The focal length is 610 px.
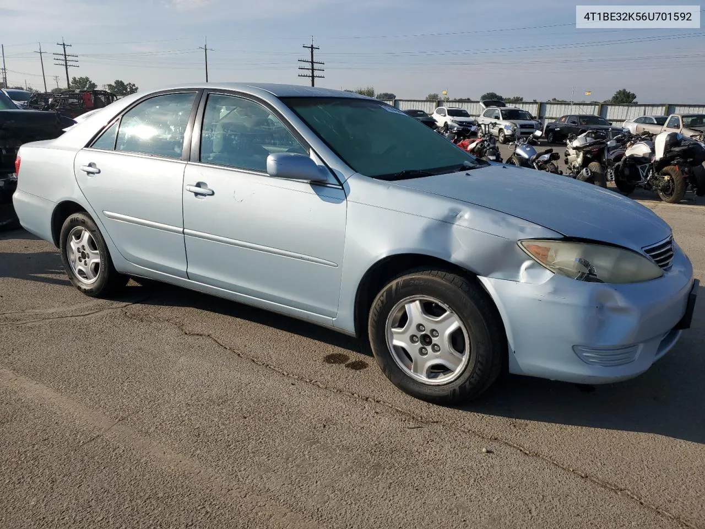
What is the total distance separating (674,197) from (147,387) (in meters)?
9.27

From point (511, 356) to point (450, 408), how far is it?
0.45 meters

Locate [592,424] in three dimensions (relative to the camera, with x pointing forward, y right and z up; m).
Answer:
(2.98, 1.18, -0.79)

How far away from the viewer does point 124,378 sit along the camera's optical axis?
3.46 meters

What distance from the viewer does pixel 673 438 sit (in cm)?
285

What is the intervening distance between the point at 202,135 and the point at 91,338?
1.54 meters

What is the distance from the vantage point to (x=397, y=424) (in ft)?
9.77

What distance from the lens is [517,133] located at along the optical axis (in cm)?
2097

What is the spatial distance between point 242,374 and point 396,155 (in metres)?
1.63

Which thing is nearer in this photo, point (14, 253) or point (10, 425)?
point (10, 425)

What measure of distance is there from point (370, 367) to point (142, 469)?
1468 mm

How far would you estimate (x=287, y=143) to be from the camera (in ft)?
11.9

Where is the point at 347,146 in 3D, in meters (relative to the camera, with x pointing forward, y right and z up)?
(3.60, -0.03, 0.70)

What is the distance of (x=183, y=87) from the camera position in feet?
13.7

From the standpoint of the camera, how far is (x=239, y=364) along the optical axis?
365 cm

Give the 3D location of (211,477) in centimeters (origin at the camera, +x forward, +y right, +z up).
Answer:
(255, -59, -89)

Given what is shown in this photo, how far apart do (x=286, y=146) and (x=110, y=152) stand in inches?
62.2

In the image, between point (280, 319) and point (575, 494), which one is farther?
point (280, 319)

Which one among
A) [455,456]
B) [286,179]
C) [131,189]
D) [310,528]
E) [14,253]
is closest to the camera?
[310,528]

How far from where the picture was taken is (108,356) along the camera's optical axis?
3.77m

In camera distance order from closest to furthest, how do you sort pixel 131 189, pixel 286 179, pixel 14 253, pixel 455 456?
pixel 455 456 < pixel 286 179 < pixel 131 189 < pixel 14 253

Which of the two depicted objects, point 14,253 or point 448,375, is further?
point 14,253

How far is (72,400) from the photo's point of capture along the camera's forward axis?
320cm
